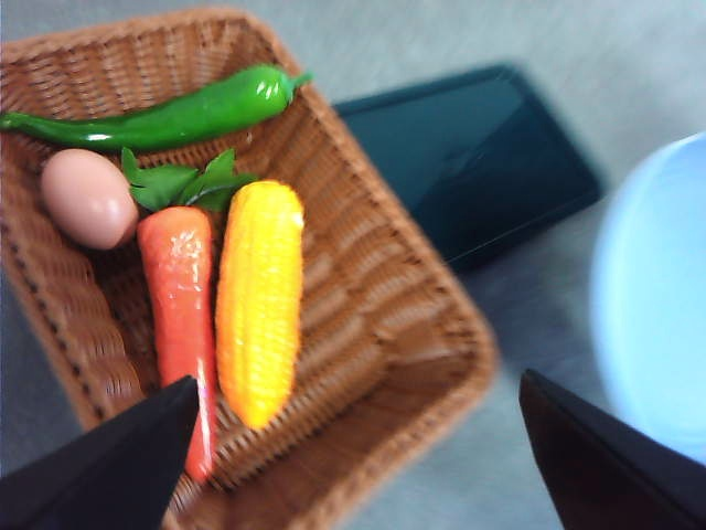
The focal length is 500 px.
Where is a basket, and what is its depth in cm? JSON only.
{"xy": [365, 297], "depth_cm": 32.5}
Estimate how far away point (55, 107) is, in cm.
30.2
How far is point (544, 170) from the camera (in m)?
0.444
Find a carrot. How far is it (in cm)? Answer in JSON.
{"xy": [179, 314], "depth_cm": 26.1}
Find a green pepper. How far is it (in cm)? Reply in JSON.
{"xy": [181, 114], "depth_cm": 30.9}
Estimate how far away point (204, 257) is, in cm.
27.5
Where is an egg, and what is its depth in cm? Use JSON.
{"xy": [87, 197], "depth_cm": 26.4}
